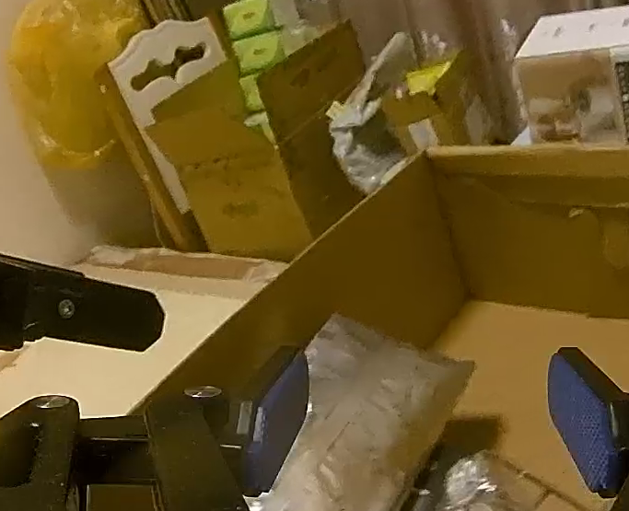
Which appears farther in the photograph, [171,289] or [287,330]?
[171,289]

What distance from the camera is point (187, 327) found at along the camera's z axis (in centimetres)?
123.2

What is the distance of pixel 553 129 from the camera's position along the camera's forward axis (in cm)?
58.4

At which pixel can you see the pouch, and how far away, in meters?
(357, 417), 0.319 meters

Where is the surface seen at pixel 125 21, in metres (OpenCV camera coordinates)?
(-0.439, -0.512, 1.450)

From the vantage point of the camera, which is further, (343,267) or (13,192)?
(13,192)

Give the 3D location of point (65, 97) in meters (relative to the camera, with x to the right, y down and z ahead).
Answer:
(-0.560, -0.336, 1.432)

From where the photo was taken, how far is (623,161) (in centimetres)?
36.9

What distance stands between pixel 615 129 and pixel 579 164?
20.2 centimetres

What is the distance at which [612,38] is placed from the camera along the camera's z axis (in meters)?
0.538

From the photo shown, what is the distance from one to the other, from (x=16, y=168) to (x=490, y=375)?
142.2 centimetres

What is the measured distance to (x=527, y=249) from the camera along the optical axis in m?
0.455

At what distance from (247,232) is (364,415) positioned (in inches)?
40.56

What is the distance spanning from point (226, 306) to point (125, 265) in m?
0.424

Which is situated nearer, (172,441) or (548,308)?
(172,441)

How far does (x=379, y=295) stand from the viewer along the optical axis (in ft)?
1.441

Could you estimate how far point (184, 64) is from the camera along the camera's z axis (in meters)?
1.524

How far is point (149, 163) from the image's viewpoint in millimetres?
1425
